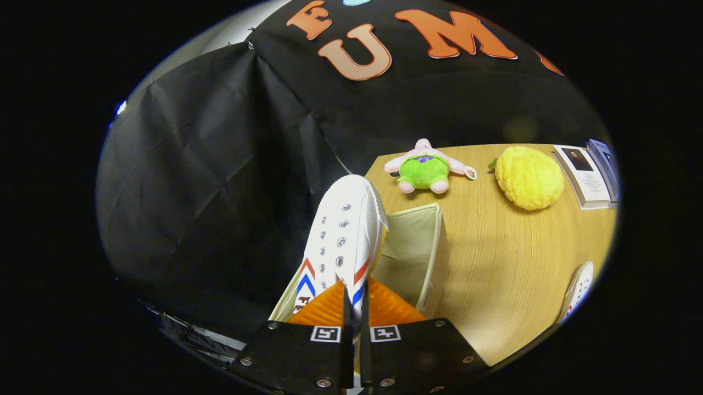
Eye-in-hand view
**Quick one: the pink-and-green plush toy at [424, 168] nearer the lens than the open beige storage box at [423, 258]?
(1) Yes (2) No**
(2)

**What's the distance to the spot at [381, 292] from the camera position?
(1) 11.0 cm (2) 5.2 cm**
(1)

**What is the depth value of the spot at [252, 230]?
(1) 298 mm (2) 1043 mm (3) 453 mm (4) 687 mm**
(4)

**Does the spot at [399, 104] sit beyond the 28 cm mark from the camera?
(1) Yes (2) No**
(1)

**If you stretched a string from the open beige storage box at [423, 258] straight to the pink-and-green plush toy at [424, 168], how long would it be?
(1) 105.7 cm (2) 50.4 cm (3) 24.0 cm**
(3)

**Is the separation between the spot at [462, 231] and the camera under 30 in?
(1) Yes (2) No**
(1)

